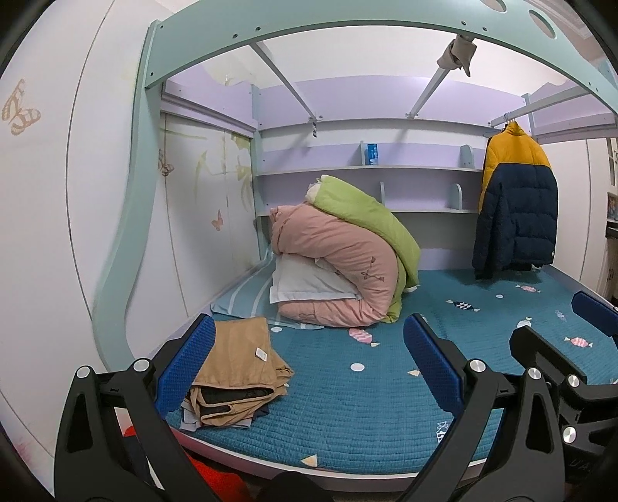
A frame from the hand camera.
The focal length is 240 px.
### How much distance lies between the white pillow at pixel x=304, y=281 and pixel x=364, y=275, point to point?
About 23.0 cm

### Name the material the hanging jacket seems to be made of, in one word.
Nylon

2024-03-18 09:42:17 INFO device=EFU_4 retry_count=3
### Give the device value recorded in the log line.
EFU_4

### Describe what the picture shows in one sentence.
A gripper's view of a bed nook with a teal quilted surface, heaped pink and green bedding, folded brown clothing, lilac shelves and a jacket hanging on the right.

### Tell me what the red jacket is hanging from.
The hanging jacket isn't red but yellow and navy, and it hangs from the frame above the bed.

### Estimate how far from the lens the white pillow at pixel x=304, y=281 is.
About 92.0 cm

